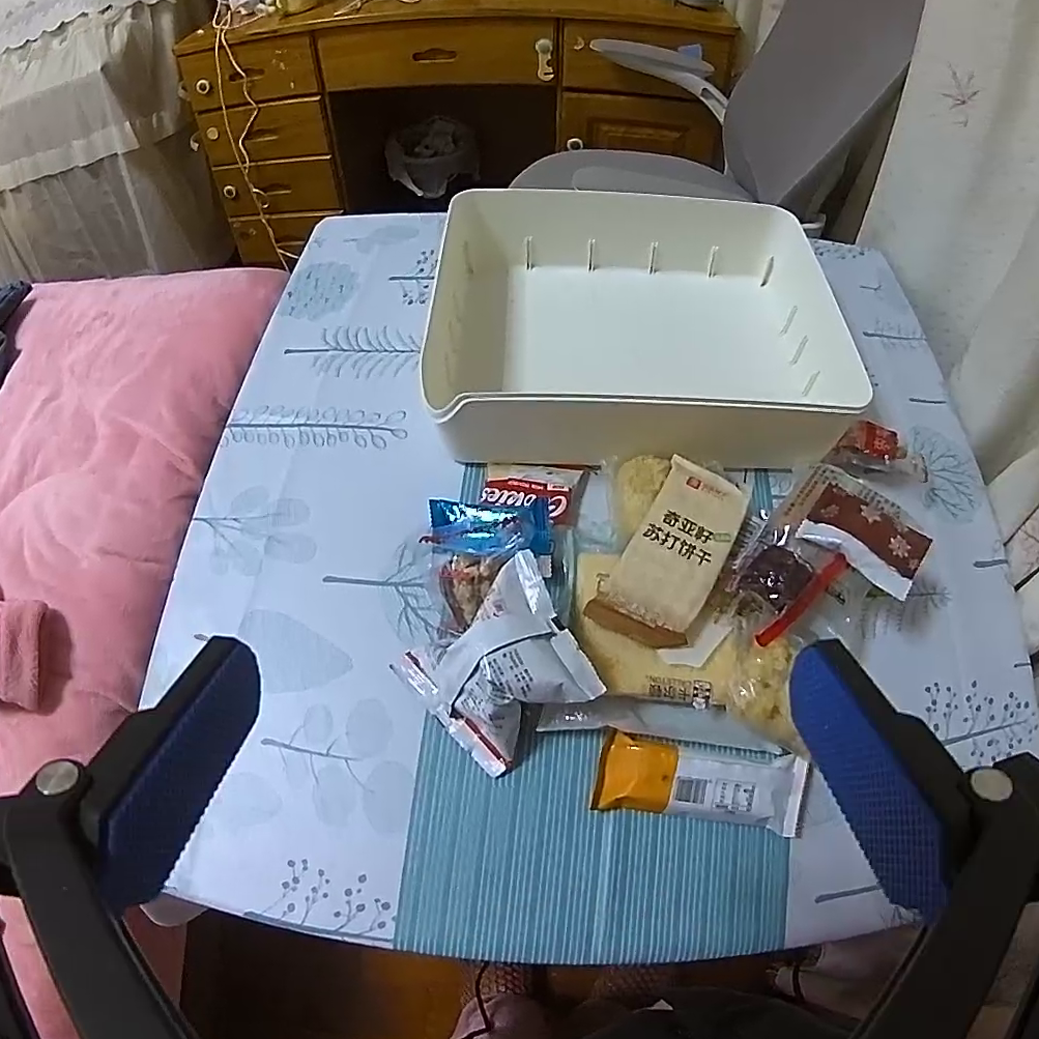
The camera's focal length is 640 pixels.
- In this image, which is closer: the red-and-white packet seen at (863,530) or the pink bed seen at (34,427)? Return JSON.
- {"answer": "red-and-white packet"}
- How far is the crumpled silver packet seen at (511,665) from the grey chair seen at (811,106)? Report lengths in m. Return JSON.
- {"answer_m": 0.795}
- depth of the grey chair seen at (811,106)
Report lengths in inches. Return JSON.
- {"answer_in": 27.1}
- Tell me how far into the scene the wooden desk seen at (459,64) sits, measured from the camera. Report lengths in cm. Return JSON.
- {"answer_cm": 109.0}
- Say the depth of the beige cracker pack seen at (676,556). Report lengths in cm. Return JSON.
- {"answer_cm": 38.3}
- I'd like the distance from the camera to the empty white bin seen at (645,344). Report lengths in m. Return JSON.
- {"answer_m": 0.542}
